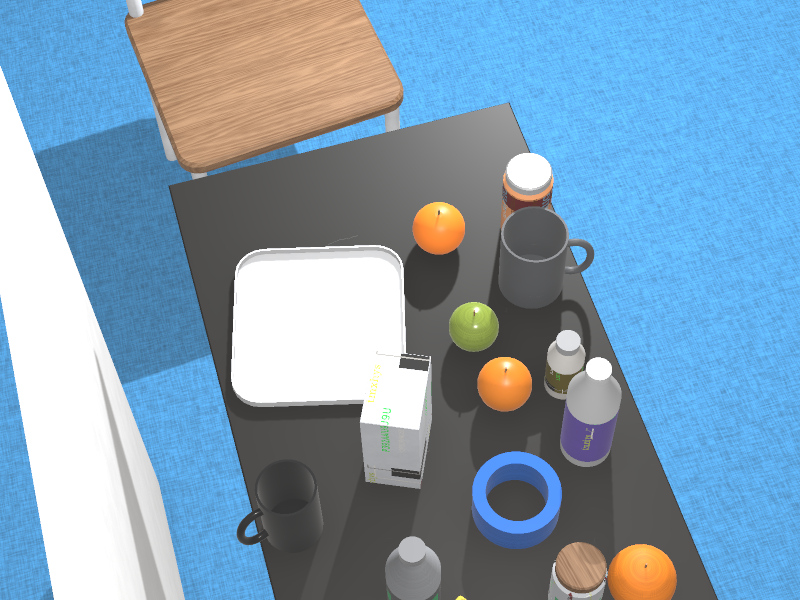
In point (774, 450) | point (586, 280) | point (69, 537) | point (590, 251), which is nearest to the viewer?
point (69, 537)

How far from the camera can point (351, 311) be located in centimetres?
201.6

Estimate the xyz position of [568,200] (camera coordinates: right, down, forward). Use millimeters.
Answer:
(359, -212, 3229)

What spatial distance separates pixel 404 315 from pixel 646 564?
0.476 meters

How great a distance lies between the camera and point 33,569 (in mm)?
2820

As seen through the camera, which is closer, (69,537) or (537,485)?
(69,537)

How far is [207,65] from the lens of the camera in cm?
285.0

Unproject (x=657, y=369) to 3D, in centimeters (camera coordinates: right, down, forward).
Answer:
(51.2, 13.8, 301.0)

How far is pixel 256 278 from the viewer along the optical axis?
2.046m

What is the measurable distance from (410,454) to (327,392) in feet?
0.643

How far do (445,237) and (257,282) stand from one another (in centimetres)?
26.1

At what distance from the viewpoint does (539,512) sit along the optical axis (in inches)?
73.30

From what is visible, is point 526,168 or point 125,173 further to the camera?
point 125,173

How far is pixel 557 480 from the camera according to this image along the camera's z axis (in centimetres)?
183.1

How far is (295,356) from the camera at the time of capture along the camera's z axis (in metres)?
1.982

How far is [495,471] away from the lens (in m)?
1.842

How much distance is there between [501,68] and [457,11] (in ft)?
0.650
